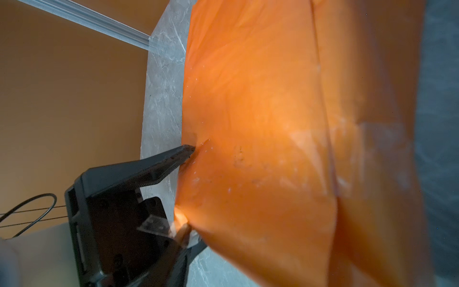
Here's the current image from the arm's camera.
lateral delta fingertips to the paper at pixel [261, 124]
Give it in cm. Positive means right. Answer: +1.5
